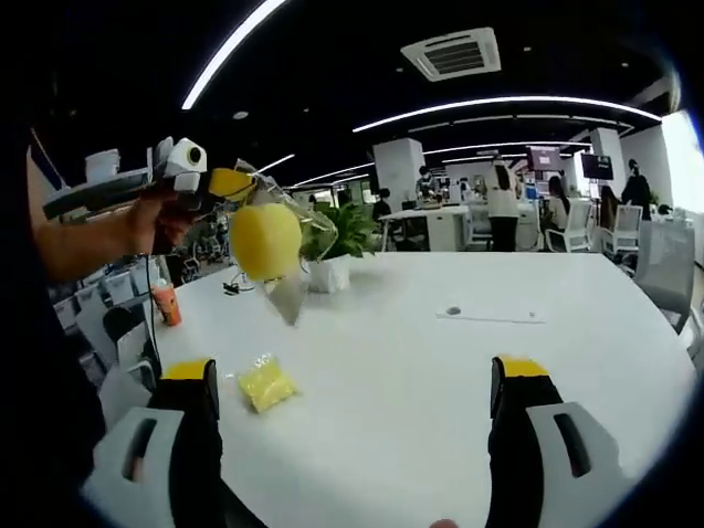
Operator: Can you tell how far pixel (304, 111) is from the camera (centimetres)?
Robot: Approx. 319.9 centimetres
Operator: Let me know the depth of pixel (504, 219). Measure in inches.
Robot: Approx. 86.0 inches
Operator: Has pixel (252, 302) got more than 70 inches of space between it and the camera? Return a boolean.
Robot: False
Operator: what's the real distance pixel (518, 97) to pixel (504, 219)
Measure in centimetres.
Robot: Approx. 222.5 centimetres
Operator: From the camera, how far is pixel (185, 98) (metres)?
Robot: Approx. 1.634 metres
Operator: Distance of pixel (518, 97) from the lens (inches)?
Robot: Approx. 85.7 inches
